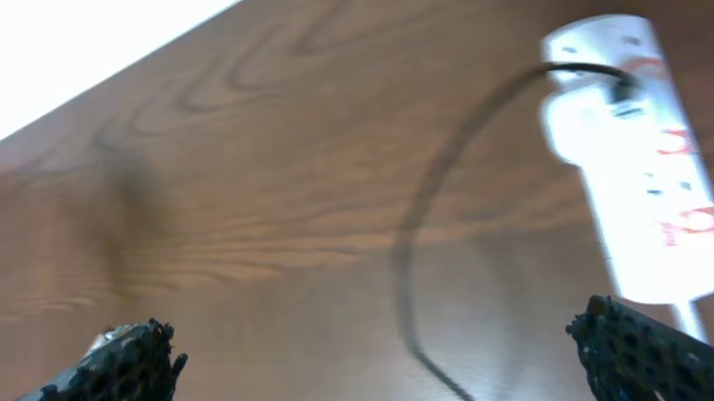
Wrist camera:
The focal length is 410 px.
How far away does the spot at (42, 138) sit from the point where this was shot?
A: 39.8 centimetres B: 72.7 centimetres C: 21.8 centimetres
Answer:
B
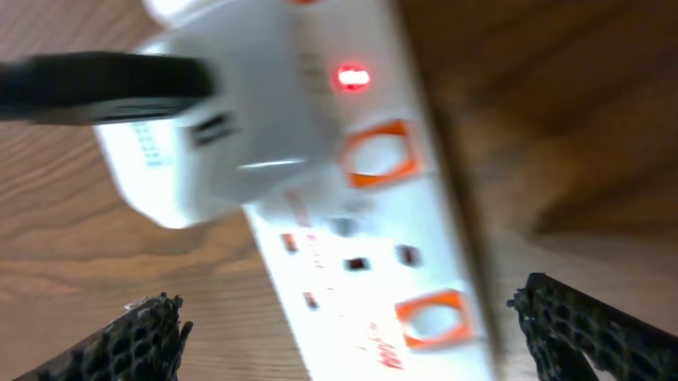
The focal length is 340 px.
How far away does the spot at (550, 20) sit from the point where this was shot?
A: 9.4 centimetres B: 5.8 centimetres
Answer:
A
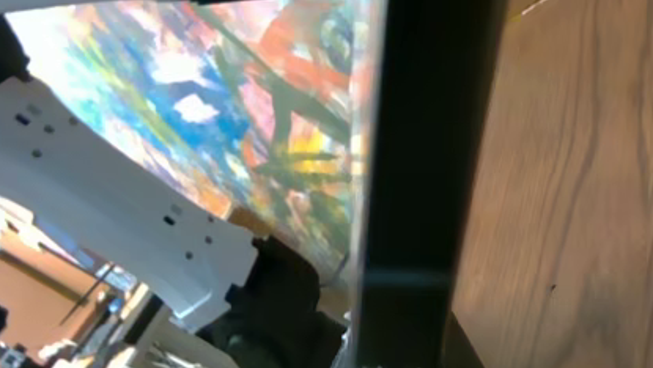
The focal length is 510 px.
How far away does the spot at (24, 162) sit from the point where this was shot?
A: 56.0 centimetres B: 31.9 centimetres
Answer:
B
